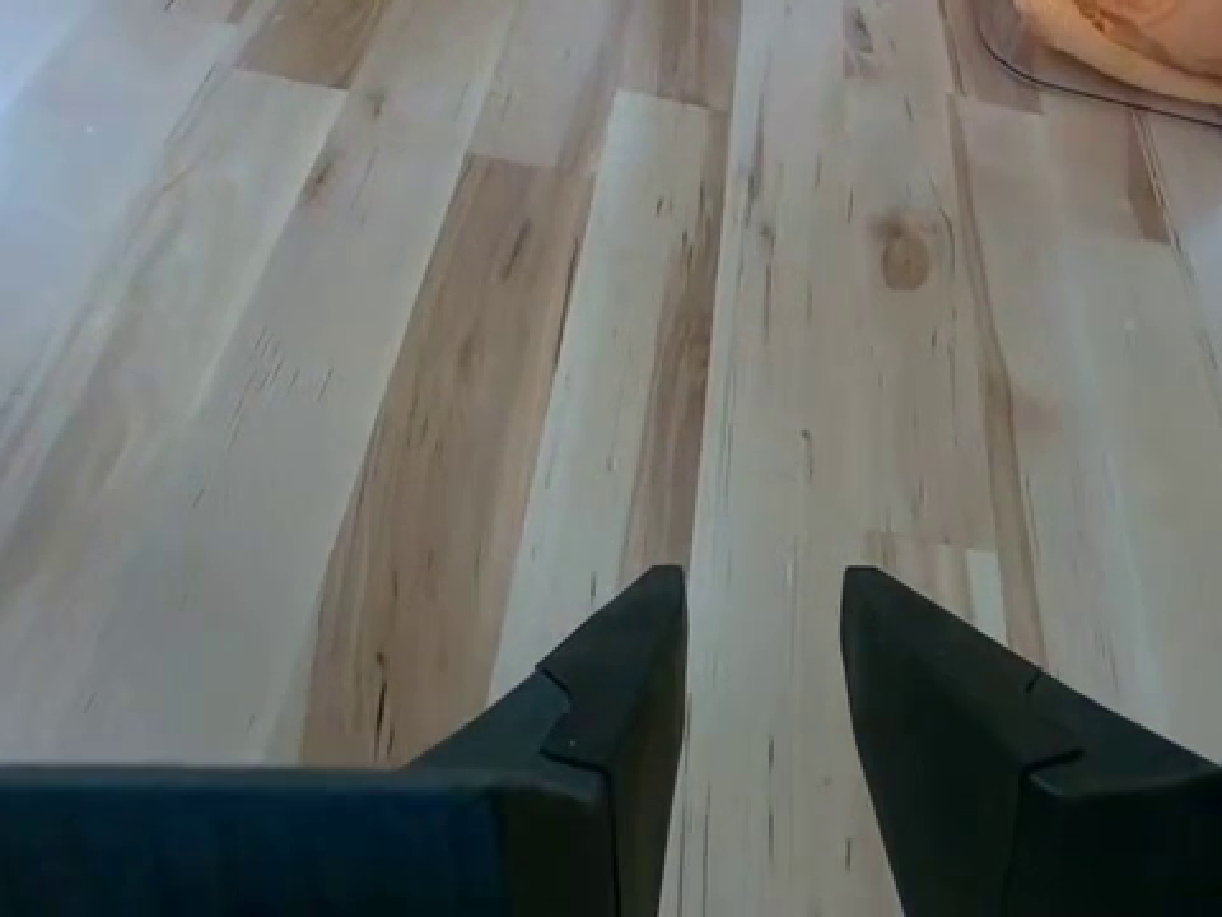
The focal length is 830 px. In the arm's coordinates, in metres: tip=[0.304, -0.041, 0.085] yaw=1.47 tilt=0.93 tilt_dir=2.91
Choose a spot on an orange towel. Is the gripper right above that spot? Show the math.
Orange towel: pixel (1220, 52)
Going straight down, the gripper lands at: (673, 773)
Error right in the image ≈ 0.225 m
Error up in the image ≈ 0.289 m
Image right, in the arm's axes = (cos(yaw), sin(yaw)) = (cos(1.47), sin(1.47)) = (0.101, 0.995)
Image up, in the arm's axes = (-sin(yaw), cos(yaw)) = (-0.995, 0.101)
Move = error right · image right + error up · image up = 0.225 · (0.101, 0.995) + 0.289 · (-0.995, 0.101) = (-0.265, 0.253) m
Target = tip + move = (0.304, -0.041) + (-0.265, 0.253) = (0.039, 0.212) m
Distance to move = √((-0.265)² + 0.253²) = 0.366 m
Lined up (within 0.02 m)? 0.366 ≥ 0.02, so no
